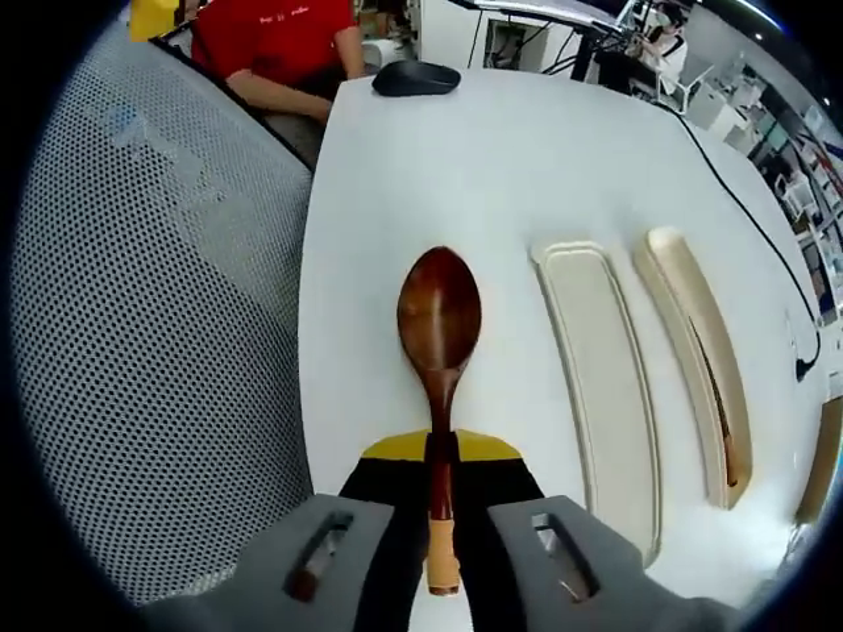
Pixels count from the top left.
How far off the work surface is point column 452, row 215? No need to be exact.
approx. 0 mm
